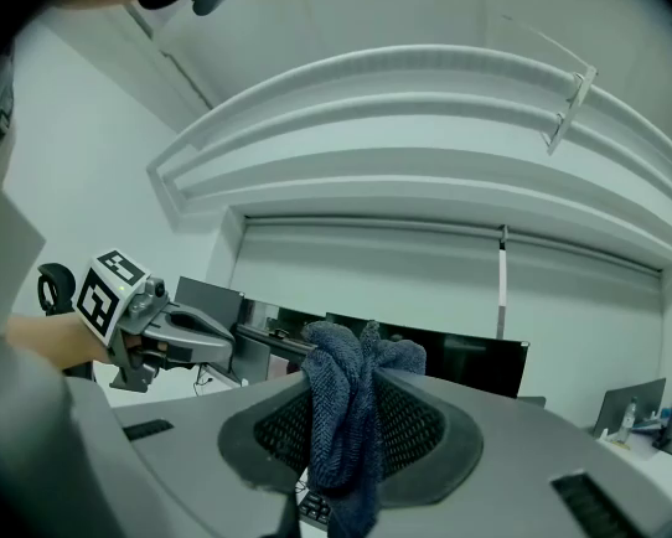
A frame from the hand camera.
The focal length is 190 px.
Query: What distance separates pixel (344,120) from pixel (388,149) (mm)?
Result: approximately 259 millimeters
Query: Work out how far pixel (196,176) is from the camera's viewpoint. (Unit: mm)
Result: approximately 1389 millimeters
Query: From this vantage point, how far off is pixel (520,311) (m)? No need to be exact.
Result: approximately 0.70 meters
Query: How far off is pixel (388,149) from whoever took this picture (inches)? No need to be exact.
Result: approximately 33 inches
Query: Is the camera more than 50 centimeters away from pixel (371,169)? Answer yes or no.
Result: yes
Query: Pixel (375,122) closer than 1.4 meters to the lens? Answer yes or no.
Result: yes
